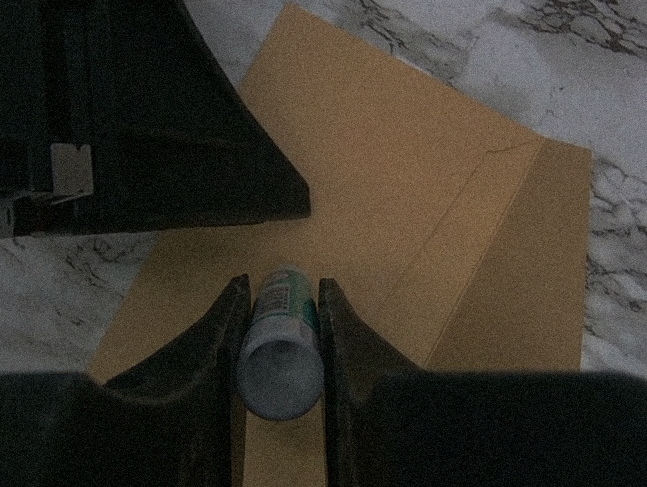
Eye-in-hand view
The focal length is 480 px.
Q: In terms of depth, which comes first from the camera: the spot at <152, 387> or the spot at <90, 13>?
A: The spot at <152, 387>
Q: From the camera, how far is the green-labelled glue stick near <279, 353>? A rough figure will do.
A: ~109 mm
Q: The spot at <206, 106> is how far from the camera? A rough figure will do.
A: ~138 mm
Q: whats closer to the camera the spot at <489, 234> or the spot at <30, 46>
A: The spot at <30, 46>
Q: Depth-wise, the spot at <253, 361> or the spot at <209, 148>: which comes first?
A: The spot at <253, 361>
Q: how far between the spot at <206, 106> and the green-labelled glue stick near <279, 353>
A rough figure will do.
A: ~75 mm
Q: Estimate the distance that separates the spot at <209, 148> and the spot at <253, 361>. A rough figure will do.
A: ~65 mm
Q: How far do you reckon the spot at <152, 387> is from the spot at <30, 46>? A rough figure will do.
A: ~65 mm
